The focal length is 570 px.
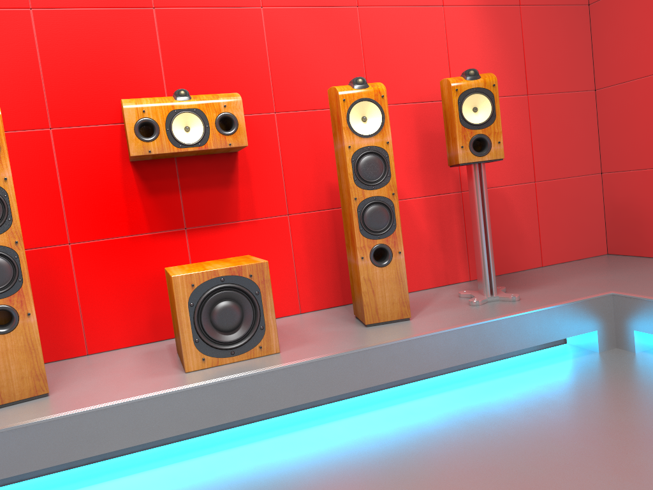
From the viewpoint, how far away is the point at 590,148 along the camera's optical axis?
341 cm

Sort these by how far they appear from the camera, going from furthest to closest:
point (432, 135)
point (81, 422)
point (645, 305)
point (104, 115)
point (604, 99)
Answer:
1. point (604, 99)
2. point (432, 135)
3. point (104, 115)
4. point (645, 305)
5. point (81, 422)

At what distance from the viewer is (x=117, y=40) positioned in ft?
8.18

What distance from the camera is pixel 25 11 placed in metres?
2.37

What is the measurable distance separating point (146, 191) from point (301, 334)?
959 millimetres

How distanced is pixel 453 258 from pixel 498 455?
5.07 ft

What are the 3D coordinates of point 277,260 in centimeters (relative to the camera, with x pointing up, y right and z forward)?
(-8, -24, 279)

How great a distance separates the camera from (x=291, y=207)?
280 centimetres

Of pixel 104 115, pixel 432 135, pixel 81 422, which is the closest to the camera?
pixel 81 422

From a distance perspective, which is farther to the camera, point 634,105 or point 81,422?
point 634,105

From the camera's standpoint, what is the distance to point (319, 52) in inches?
111

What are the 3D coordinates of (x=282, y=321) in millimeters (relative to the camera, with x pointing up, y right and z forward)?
(-369, -213, 2717)

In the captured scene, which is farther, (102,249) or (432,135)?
(432,135)

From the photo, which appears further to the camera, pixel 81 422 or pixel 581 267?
pixel 581 267

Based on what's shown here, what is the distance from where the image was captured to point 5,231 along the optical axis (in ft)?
6.90

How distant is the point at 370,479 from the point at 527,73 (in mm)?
2516

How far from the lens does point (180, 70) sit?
259 centimetres

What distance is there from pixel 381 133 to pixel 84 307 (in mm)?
1499

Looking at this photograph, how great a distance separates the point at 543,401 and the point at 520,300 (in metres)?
0.61

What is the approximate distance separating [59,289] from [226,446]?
1.07 m

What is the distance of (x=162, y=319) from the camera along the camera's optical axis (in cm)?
261

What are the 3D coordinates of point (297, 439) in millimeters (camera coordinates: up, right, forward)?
(-678, -101, 1974)

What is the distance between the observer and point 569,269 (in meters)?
3.16
